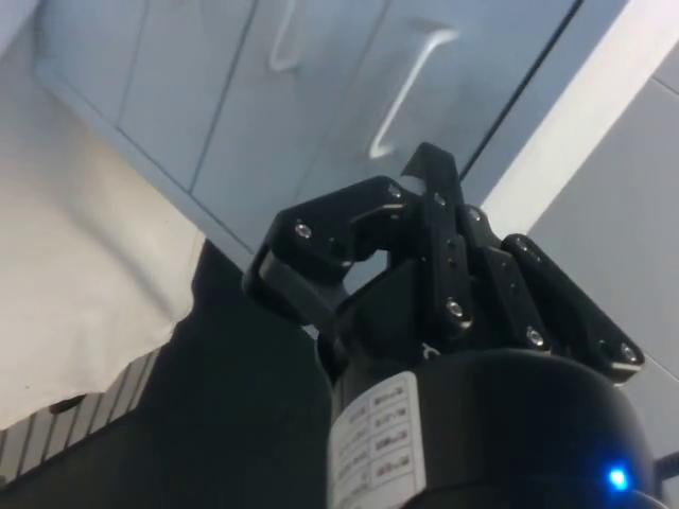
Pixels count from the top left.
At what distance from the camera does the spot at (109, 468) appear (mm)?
1055 mm
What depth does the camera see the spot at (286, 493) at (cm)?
114.6 cm
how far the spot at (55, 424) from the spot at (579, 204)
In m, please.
0.929 m
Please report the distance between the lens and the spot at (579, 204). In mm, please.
1154 mm
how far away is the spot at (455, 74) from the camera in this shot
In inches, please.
12.0 in
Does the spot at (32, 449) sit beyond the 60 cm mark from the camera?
yes
